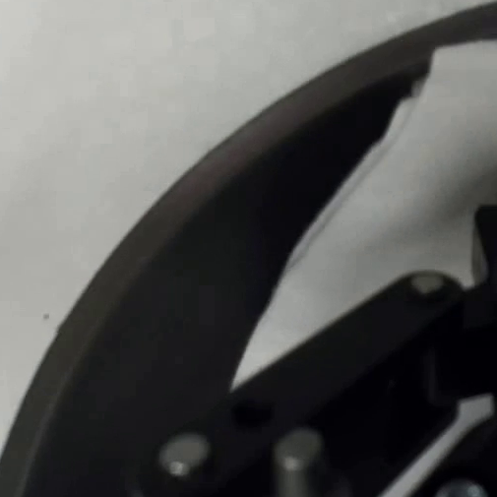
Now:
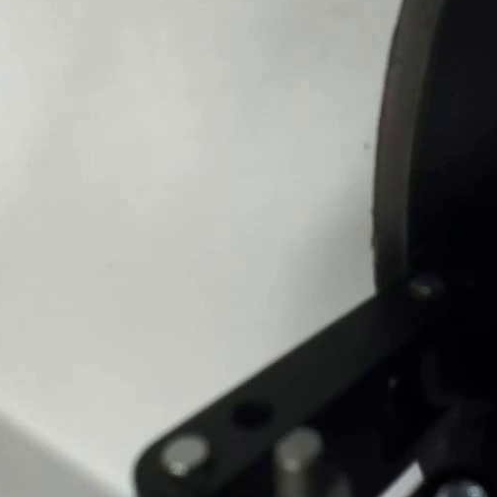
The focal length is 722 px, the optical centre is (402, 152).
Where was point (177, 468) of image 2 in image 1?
on the gripper
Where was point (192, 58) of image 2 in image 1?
out of view
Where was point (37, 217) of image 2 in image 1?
out of view
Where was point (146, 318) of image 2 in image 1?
out of view
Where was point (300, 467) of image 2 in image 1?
on the gripper
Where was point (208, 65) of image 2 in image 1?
out of view
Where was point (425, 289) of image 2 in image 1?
on the gripper
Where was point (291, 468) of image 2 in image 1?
on the gripper
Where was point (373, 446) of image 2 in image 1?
on the gripper
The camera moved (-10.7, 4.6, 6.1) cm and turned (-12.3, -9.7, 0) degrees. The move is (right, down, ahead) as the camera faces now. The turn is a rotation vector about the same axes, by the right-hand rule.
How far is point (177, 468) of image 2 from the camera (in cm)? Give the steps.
Match in image 1: it moves with the camera, so can't triangulate
Depth by eye ≈ 8.0 cm
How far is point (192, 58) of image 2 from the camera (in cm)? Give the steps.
Match in image 1: out of view, so can't triangulate
Depth by eye ≈ 19.1 cm
